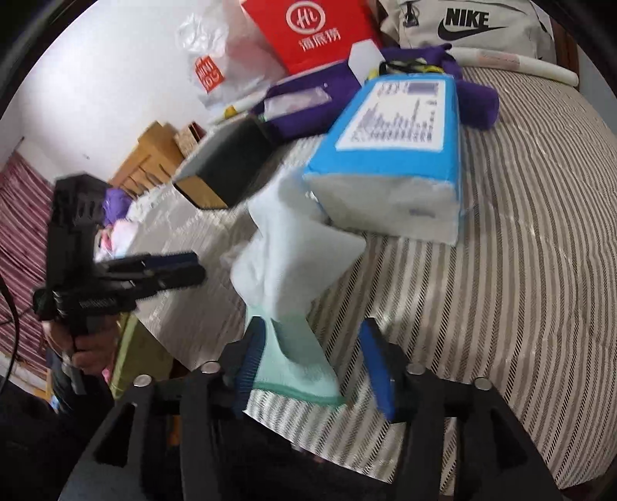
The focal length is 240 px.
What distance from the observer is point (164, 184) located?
1.142m

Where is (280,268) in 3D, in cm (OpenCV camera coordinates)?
(-1.6, 0.3, 11.5)

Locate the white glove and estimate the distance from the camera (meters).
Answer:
(297,254), 0.116 meters

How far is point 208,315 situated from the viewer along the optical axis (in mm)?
198

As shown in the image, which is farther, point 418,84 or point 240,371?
point 418,84

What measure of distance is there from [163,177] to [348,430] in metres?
1.403

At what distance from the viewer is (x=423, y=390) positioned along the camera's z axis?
0.200ft

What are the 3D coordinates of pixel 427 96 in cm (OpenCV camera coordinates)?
(8.2, -11.9, 12.6)

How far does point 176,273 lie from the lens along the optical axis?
0.166 metres

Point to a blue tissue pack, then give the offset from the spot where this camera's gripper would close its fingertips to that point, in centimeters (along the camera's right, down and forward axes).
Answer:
(401, 138), offset (4.8, -10.5, -1.7)

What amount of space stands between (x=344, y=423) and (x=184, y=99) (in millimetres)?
1053

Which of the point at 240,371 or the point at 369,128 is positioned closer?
the point at 240,371

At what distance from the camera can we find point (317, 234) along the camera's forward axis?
120 mm

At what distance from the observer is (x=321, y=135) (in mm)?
267

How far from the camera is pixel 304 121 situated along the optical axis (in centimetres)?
25.3

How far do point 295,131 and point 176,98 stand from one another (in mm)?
814

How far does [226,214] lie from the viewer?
10.49 inches

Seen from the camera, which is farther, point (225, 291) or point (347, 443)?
point (225, 291)

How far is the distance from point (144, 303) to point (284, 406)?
0.263m
